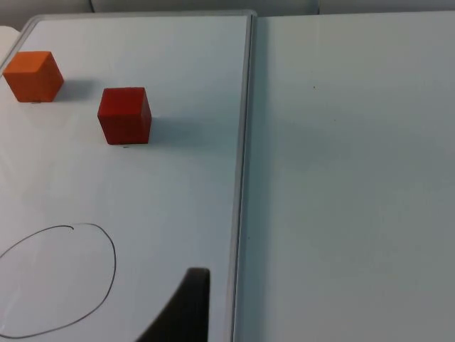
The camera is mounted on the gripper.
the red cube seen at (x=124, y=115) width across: 0.068m
